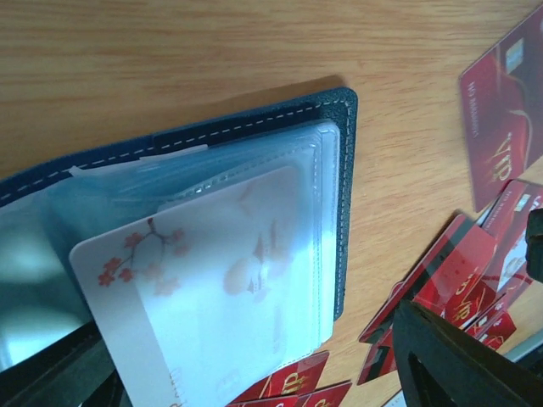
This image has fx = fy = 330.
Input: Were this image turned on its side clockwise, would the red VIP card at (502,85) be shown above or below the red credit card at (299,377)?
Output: Below
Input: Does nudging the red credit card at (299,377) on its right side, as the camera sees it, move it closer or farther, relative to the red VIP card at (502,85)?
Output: Farther
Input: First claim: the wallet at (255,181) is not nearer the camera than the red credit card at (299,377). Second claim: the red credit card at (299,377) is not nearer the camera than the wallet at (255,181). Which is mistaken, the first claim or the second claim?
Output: The first claim
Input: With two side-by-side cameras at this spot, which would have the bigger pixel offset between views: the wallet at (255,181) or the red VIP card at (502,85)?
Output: The wallet
